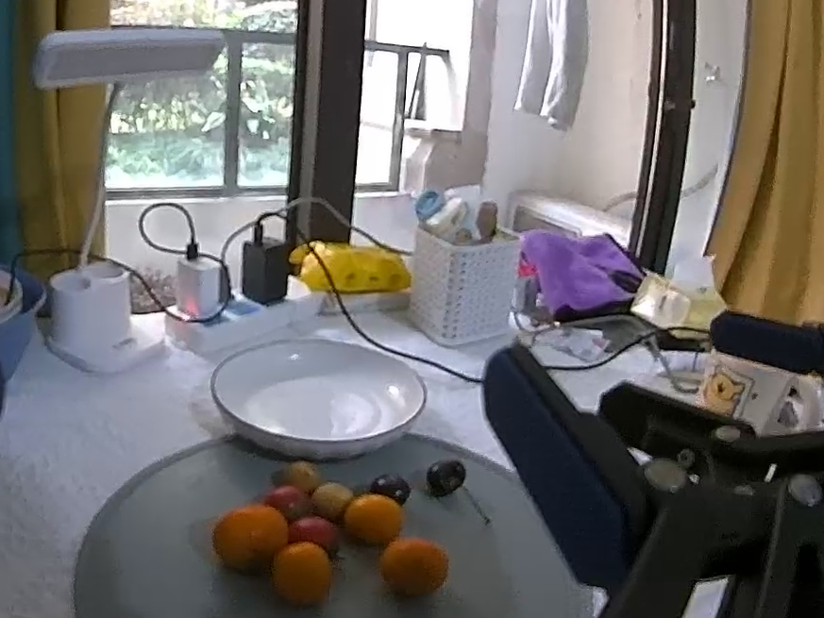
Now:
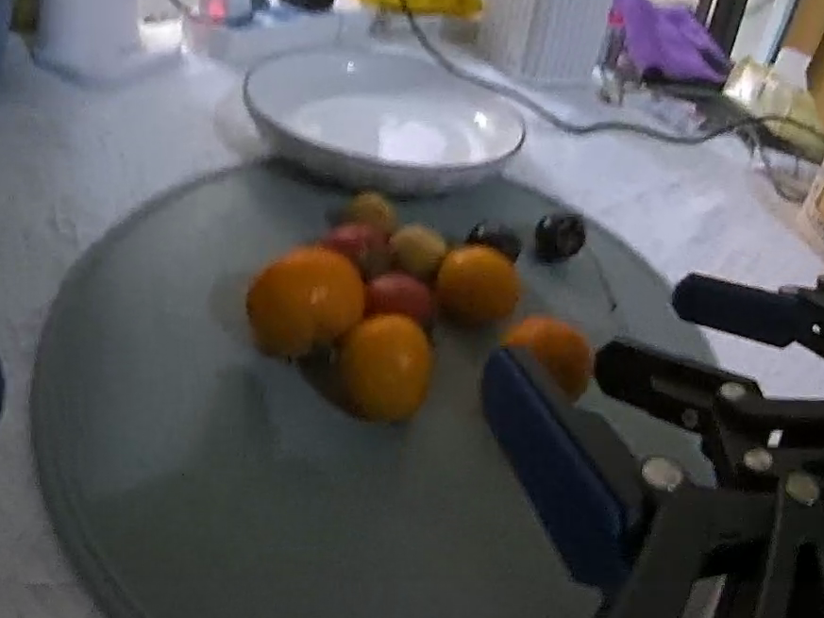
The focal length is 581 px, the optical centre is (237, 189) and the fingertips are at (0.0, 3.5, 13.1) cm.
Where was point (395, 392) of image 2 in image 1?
[306, 588]
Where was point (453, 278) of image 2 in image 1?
[354, 516]
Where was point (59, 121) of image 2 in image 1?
[74, 406]
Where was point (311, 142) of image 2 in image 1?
[258, 428]
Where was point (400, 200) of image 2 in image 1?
[324, 462]
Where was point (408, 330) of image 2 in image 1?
[314, 552]
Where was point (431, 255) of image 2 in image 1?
[340, 502]
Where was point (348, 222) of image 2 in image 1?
[284, 483]
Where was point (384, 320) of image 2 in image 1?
[299, 546]
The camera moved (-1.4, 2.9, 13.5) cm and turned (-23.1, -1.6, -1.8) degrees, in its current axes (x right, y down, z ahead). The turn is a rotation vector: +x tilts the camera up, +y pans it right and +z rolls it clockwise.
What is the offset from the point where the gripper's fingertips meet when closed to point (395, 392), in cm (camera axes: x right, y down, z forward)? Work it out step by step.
Match in image 1: (306, 588)
Lens distortion: noticeable, but triangulation still works here
With the camera's turn undone = (306, 588) rotated by (23.1, 1.6, 1.8) degrees = (303, 308)
Parallax in x = 303 - 395 = -92 px
Pixels from centre = 303 - 237 = 66 px
Depth = (focal length * move right - pixels from centre * move ahead) / parallax = (581 * (-1.4) - 66 * 13.5) / (-92) = (-813.4 - 891) / (-92) = -1704.4 / (-92) = 18.5 cm
Right of the camera: about 5.4 cm
Down from the camera: about 7.0 cm
From the fingertips = (right, down, depth) - fingertips = (5.4, 7.0, 18.5) - (0.0, 3.5, 13.1) = (5.4, 3.5, 5.4) cm
Is that point where the fingertips would close? no
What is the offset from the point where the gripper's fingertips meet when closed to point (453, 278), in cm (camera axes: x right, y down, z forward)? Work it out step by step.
Match in image 1: (354, 516)
Lens distortion: noticeable, but triangulation still works here
With the camera's turn undone = (354, 516) rotated by (23.1, 1.6, 1.8) degrees = (350, 257)
Parallax in x = 350 - 453 = -103 px
Pixels from centre = 350 - 237 = 113 px
Depth = (focal length * move right - pixels from centre * move ahead) / parallax = (581 * (-1.4) - 113 * 13.5) / (-103) = (-813.4 - 1525.5) / (-103) = -2338.9 / (-103) = 22.7 cm
Right of the camera: about 9.0 cm
Down from the camera: about 3.7 cm
From the fingertips = (right, down, depth) - fingertips = (9.0, 3.7, 22.7) - (0.0, 3.5, 13.1) = (9.0, 0.2, 9.6) cm
Is that point where the fingertips would close? no
